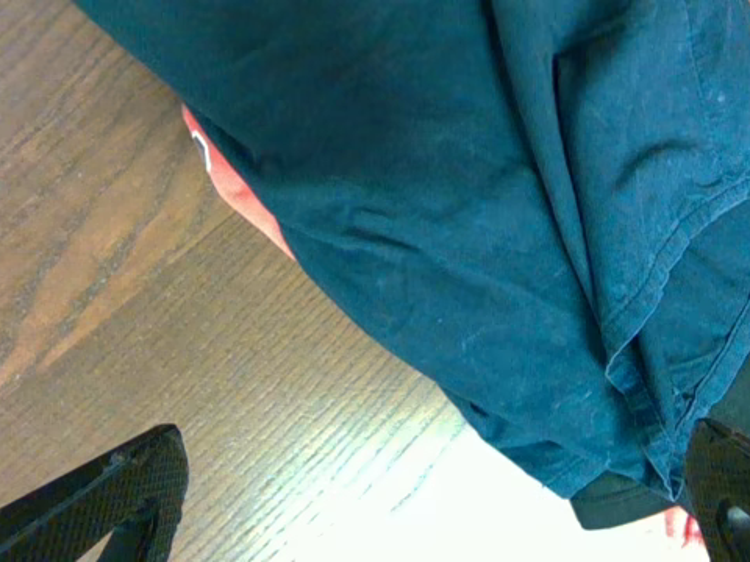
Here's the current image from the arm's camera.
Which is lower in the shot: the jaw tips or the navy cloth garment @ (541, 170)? The jaw tips
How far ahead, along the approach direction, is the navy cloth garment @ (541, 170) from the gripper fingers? About 5.7in
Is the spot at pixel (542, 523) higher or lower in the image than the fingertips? Lower
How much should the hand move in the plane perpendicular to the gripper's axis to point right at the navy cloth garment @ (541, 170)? 1.8in right / 0.9in up
